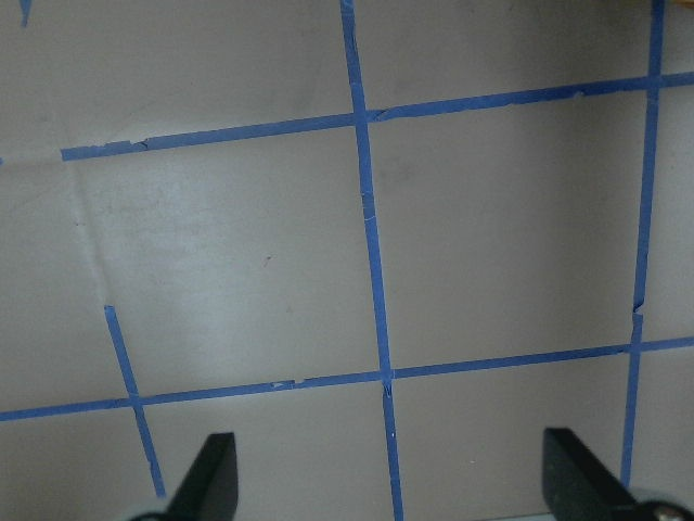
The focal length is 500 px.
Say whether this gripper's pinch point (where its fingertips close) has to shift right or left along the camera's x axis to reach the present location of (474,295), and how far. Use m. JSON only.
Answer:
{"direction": "right", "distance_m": 0.099}

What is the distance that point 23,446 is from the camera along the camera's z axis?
19.72 inches

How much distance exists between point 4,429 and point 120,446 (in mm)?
115

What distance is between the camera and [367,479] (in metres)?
0.517

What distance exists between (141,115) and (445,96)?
24.3cm

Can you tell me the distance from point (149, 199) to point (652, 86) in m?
0.421

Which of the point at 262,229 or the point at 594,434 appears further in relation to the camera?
the point at 594,434

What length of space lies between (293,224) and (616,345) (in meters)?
0.322

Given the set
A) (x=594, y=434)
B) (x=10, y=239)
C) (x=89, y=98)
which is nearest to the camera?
(x=89, y=98)

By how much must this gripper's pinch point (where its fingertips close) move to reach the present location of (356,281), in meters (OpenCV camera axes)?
(-0.008, -0.038, 0.288)

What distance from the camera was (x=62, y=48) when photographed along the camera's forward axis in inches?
15.15

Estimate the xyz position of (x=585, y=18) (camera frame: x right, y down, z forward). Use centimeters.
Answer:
(17.7, -18.2, 38.2)

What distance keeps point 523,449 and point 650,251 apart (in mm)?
229

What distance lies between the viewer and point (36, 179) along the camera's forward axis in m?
0.416

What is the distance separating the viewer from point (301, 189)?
421mm

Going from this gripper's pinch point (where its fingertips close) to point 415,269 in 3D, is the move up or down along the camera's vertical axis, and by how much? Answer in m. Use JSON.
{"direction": "up", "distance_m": 0.049}

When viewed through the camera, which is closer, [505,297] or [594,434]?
[505,297]

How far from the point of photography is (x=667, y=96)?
40.0 cm

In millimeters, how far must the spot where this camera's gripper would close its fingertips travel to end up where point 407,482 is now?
401

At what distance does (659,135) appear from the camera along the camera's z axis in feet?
1.345

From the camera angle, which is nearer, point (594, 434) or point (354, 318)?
point (354, 318)

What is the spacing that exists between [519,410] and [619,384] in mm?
98

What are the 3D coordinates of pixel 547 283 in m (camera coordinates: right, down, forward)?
(0.174, 0.024, 0.450)

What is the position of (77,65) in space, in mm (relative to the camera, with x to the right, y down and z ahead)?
(-215, -149, 389)

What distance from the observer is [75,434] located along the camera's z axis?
0.497 m

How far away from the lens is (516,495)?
52.5 cm

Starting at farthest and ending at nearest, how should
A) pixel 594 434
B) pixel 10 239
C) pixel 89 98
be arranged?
pixel 594 434, pixel 10 239, pixel 89 98
